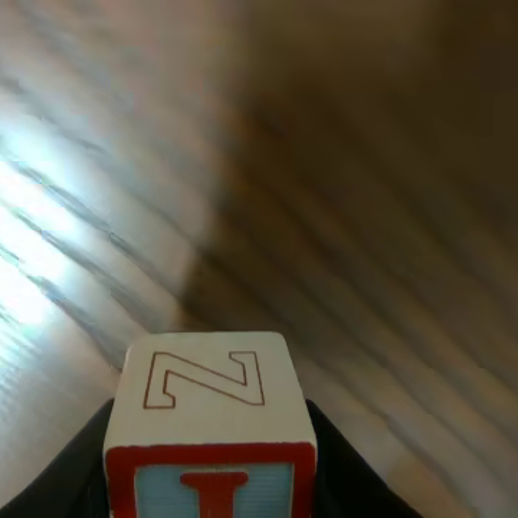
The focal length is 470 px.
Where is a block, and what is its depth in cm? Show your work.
Position in the image: (210, 446)
Opposite edges: (108, 425), (310, 425)
Span in pixels = 310 - 108 = 202 px
Physical span ~ 3.0 cm
Distance = focal length * physical span / span in pixels = 470 * 3.0 / 202 = 7.0 cm
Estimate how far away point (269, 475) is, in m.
0.068
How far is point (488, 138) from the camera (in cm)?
9.6
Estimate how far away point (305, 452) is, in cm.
6.7
